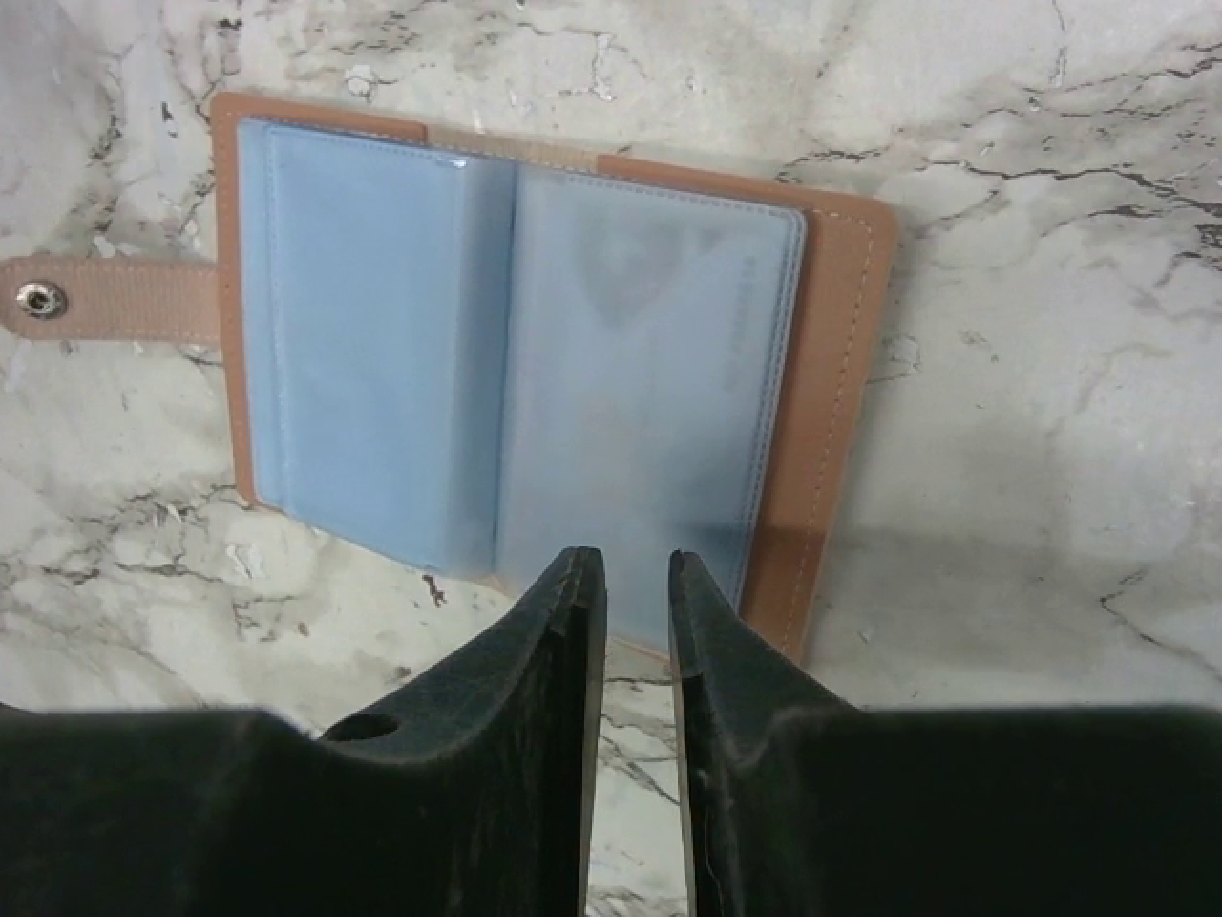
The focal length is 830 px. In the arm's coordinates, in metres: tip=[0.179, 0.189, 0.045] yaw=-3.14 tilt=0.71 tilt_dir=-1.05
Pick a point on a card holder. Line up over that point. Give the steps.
Card holder: at (514, 316)
Going straight down, the gripper lands at: (686, 525)
Offset right in the picture ≈ -0.038 m
Offset up in the picture ≈ 0.042 m
Picture right, in the arm's axes = (cos(yaw), sin(yaw)) = (cos(-3.14), sin(-3.14)) = (-1.000, -0.002)
Picture up, in the arm's axes = (-sin(yaw), cos(yaw)) = (0.002, -1.000)
Move = offset right × picture right + offset up × picture up = -0.038 × (-1.000, -0.002) + 0.042 × (0.002, -1.000) = (0.038, -0.042) m
Target = tip + move = (0.179, 0.189) + (0.038, -0.042) = (0.217, 0.147) m
Length of the move = √(0.038² + (-0.042)²) = 0.057 m
Lined up already (within 0.02 m)? 0.057 ≥ 0.02, so no
